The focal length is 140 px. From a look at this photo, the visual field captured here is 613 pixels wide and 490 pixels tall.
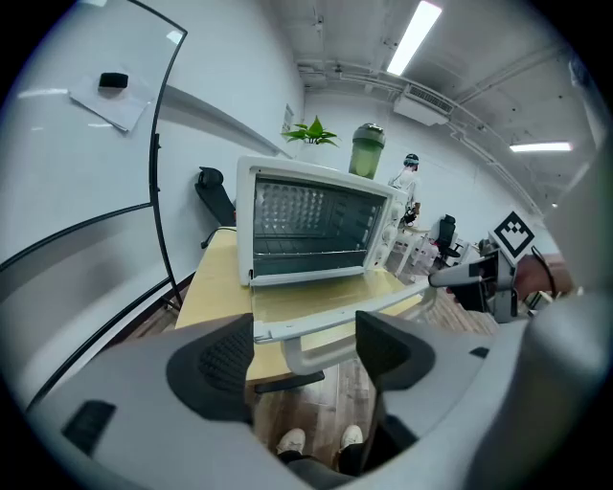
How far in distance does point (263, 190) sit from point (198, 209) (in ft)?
3.392

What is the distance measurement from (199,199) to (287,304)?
4.219 feet

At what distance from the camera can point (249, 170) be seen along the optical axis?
8.01 inches

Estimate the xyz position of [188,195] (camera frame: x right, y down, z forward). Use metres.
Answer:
(-0.932, -0.375, 0.947)

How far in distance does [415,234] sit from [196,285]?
2.296 meters

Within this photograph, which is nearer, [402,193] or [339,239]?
[402,193]

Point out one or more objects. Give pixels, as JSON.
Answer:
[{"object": "door handle", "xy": [311, 352]}]

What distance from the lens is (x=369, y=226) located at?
0.394 metres

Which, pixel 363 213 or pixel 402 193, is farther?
pixel 363 213

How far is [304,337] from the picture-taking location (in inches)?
9.15

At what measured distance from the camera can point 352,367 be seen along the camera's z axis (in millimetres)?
759

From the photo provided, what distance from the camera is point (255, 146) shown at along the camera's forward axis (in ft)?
5.369

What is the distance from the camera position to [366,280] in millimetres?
415

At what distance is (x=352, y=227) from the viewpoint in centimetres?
46.2

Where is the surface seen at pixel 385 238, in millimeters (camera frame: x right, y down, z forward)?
(229, -10, 378)

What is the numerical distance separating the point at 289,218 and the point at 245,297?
326 millimetres

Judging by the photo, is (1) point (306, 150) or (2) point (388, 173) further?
(2) point (388, 173)

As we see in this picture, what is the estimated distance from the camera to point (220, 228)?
1.961 feet
